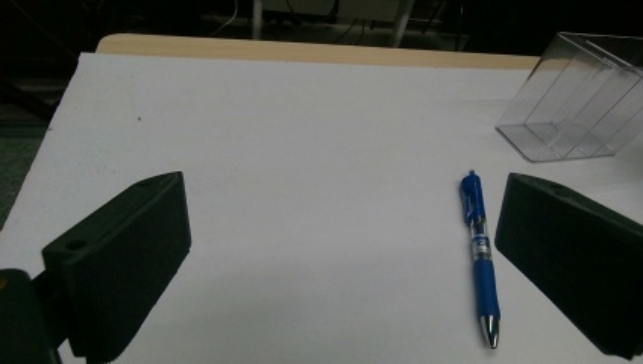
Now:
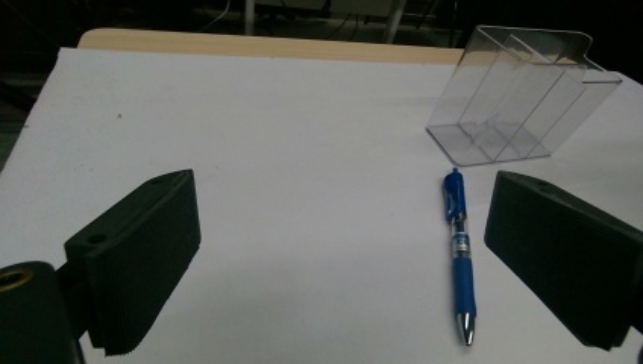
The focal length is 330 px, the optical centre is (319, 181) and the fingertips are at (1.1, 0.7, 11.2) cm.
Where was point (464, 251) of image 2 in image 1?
[485, 253]
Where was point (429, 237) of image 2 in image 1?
[450, 239]
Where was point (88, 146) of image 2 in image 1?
[110, 148]
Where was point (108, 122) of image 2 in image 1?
[128, 124]
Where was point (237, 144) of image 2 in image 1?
[254, 147]
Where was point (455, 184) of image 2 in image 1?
[473, 186]
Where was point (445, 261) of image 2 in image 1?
[465, 264]
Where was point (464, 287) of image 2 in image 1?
[487, 290]
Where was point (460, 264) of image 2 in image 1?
[481, 267]
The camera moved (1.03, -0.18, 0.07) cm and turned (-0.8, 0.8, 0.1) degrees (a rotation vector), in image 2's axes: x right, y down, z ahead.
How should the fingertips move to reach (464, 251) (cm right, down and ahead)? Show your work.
Match in image 1: (485, 253)
Lens distortion: small
With the camera's turn undone = (485, 253) rotated by (0.8, -0.8, -0.1) degrees = (479, 247)
Disparity in x = 479 - 464 = 15 px
Pixels from centre = 479 - 319 = 160 px
Depth = (focal length · move right - pixels from centre · move ahead) / disparity = (330 · 1.03 - 160 · 0.07) / 15 = (339.9 - 11.2) / 15 = 328.7 / 15 = 21.9 cm
Right of the camera = (x - centre x) · depth / focal length = (464 - 319) · 21.9 / 330 = 9.6 cm
Down from the camera = (y - centre y) · depth / focal length = (251 - 181) · 21.9 / 330 = 4.6 cm
From the fingertips = (right, down, depth) - fingertips = (9.6, 4.6, 21.9) - (1.1, 0.7, 11.2) = (8.5, 3.9, 10.7) cm
Between the fingers? no
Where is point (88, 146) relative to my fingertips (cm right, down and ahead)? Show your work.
Match in image 1: (110, 148)
Lens distortion: small
With the camera's turn undone = (110, 148) rotated by (0.8, -0.8, -0.1) degrees = (103, 143)
Disparity in x = 103 - 88 = 15 px
Pixels from centre = 103 - 319 = -216 px
Depth = (focal length · move right - pixels from centre · move ahead) / disparity = (330 · 1.03 - (-216) · 0.07) / 15 = (339.9 - (-15.12)) / 15 = 355.02 / 15 = 23.7 cm
Right of the camera ≈ -16.8 cm
Down from the camera ≈ -2.6 cm
From the fingertips = (right, down, depth) - fingertips = (-16.8, -2.6, 23.7) - (1.1, 0.7, 11.2) = (-17.9, -3.3, 12.5) cm
Between the fingers? no
